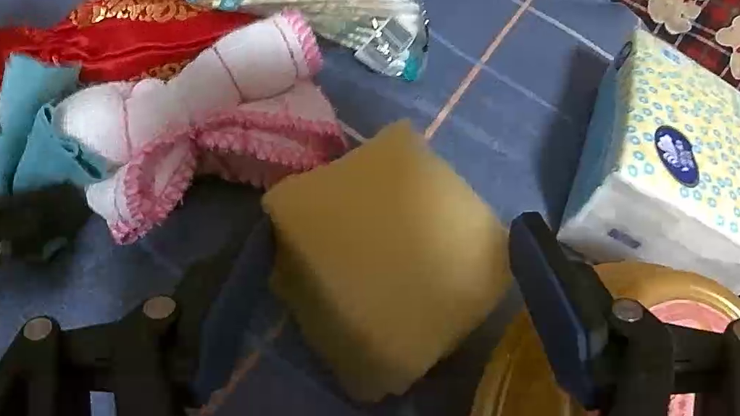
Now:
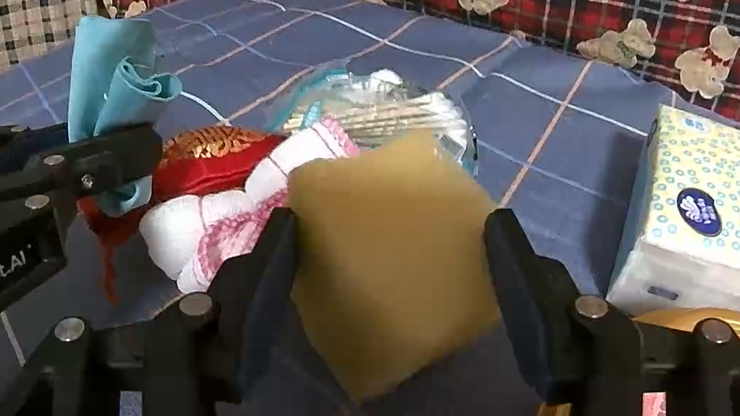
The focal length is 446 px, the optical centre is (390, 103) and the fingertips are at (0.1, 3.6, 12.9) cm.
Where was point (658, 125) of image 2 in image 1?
[632, 48]
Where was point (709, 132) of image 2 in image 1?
[686, 68]
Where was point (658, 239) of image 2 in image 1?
[633, 178]
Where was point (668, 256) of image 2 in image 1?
[640, 199]
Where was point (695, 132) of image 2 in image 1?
[672, 65]
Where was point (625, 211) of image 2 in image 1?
[582, 134]
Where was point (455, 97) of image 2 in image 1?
out of view
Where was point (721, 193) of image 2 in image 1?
[699, 139]
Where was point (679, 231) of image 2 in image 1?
[656, 173]
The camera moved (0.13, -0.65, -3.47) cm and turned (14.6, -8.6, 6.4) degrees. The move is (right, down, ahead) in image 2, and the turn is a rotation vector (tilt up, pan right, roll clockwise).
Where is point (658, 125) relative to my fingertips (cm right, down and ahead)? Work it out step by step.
Match in image 1: (632, 48)
Lens distortion: too large to triangulate
Depth ≈ 22.2 cm
Right of the camera ≈ 15.3 cm
Down from the camera ≈ 1.2 cm
Offset = (right, down, depth) - fingertips = (15.3, 1.2, 22.2) - (0.1, 3.6, 12.9) = (15.2, -2.4, 9.3) cm
Between the fingers? no
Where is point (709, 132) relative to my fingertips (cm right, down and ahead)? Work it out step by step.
Match in image 1: (686, 68)
Lens distortion: too large to triangulate
Depth ≈ 20.9 cm
Right of the camera ≈ 18.5 cm
Down from the camera ≈ 1.7 cm
Offset = (right, down, depth) - fingertips = (18.5, 1.7, 20.9) - (0.1, 3.6, 12.9) = (18.4, -1.9, 8.0) cm
Between the fingers? no
